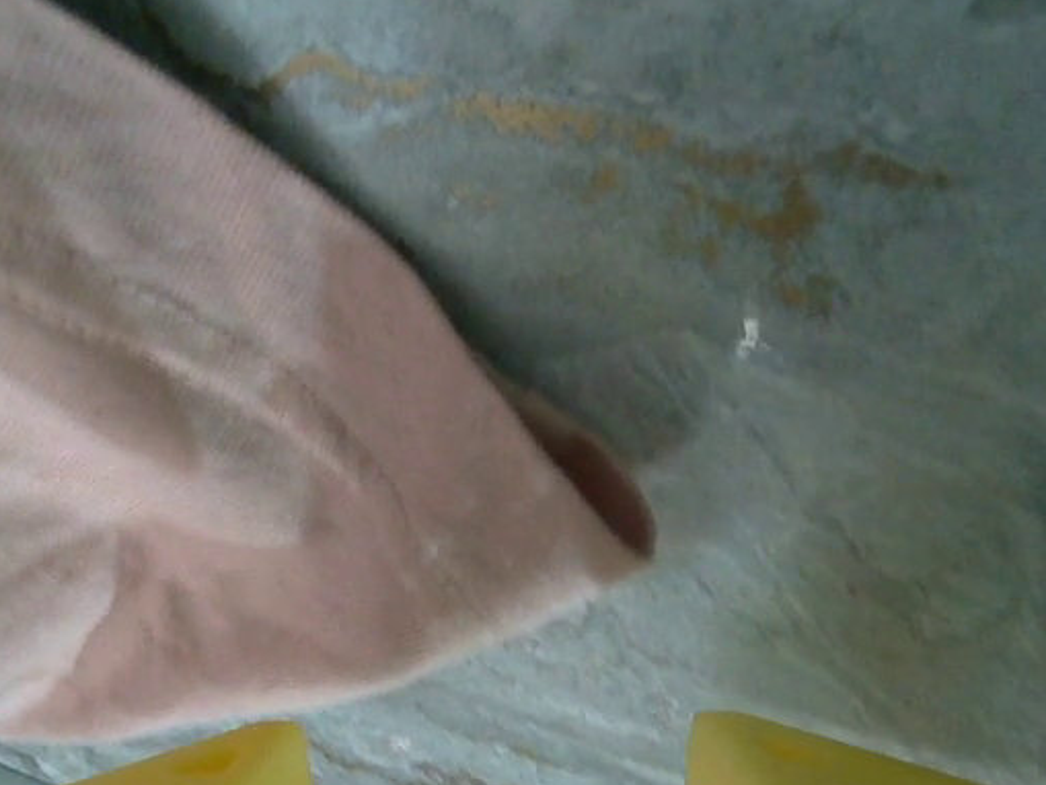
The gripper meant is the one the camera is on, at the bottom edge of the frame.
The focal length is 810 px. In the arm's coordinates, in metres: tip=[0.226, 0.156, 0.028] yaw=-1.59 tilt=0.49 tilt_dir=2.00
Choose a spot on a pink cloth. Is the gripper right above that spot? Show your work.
Pink cloth: pixel (179, 465)
Going straight down, the gripper lands at: (556, 642)
Error right in the picture: about -0.044 m
Error up in the picture: about 0.025 m
Picture right, in the arm's axes = (cos(yaw), sin(yaw)) = (cos(-1.59), sin(-1.59)) = (-0.019, -1.000)
Picture up, in the arm's axes = (-sin(yaw), cos(yaw)) = (1.000, -0.019)
Move = error right * picture right + error up * picture up = -0.044 * (-0.019, -1.000) + 0.025 * (1.000, -0.019) = (0.026, 0.044) m
Goal = tip + move = (0.226, 0.156) + (0.026, 0.044) = (0.252, 0.200) m
Distance to move = sqrt(0.026^2 + 0.044^2) = 0.051 m
Lined up (within 0.02 m)? 0.051 >= 0.02, so no
